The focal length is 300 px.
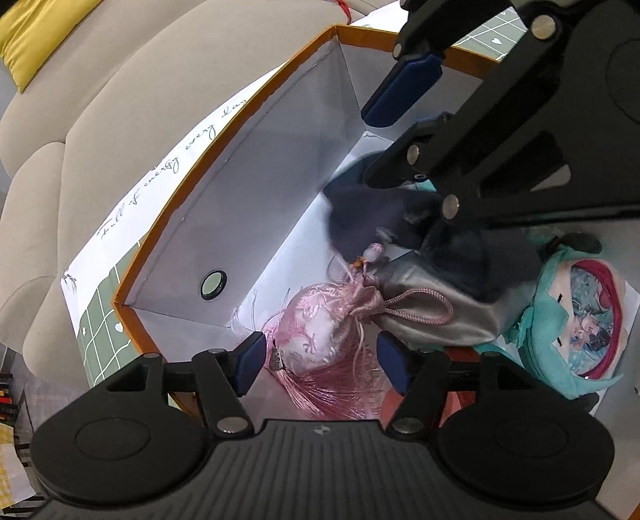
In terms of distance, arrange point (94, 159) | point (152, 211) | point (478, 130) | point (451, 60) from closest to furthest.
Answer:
point (478, 130) → point (451, 60) → point (152, 211) → point (94, 159)

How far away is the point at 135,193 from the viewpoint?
32.9 cm

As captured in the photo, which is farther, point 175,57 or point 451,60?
point 175,57

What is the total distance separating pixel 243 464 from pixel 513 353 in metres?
0.169

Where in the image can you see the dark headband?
(376, 216)

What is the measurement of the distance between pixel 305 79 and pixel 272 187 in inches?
2.98

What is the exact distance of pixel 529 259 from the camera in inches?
5.77

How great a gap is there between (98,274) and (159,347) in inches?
11.30

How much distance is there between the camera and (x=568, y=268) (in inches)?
5.59

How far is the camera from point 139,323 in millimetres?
135

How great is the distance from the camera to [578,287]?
0.142m

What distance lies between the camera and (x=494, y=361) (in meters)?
0.085

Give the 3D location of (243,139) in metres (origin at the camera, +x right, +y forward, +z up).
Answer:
(-0.043, 0.151, 0.071)

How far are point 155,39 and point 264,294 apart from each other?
83.9 centimetres

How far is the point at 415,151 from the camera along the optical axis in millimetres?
90

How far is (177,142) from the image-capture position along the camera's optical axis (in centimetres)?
34.7

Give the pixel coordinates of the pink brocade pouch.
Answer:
(320,340)

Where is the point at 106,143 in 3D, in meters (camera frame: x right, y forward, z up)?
(-0.422, 0.437, 0.246)

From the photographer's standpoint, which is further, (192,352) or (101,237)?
(101,237)
